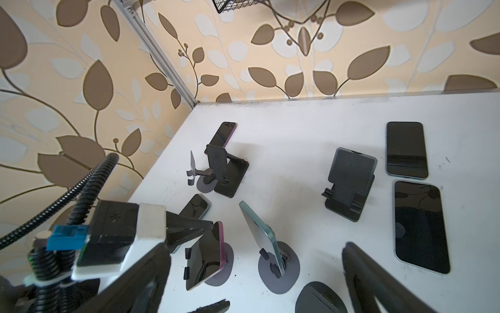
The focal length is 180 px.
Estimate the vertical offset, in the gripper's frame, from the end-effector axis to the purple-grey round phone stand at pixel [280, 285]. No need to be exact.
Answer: down by 28 centimetres
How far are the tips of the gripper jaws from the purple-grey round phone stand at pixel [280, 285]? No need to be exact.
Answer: 32 centimetres
